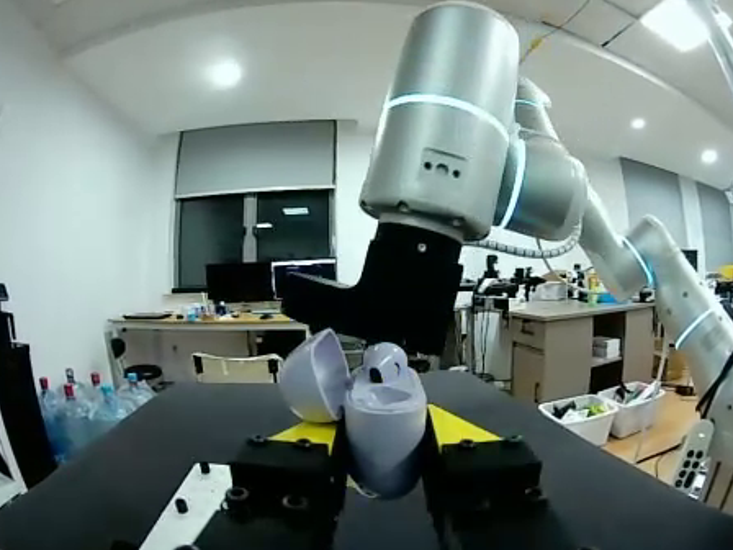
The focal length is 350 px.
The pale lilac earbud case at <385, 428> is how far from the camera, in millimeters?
85 millimeters.

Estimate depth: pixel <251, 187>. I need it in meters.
2.967 meters.

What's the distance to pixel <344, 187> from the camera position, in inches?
119.1 inches.

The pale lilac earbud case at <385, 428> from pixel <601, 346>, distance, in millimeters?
2266 millimeters.

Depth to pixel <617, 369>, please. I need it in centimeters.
174.3 centimeters.

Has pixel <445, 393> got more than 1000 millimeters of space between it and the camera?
No.

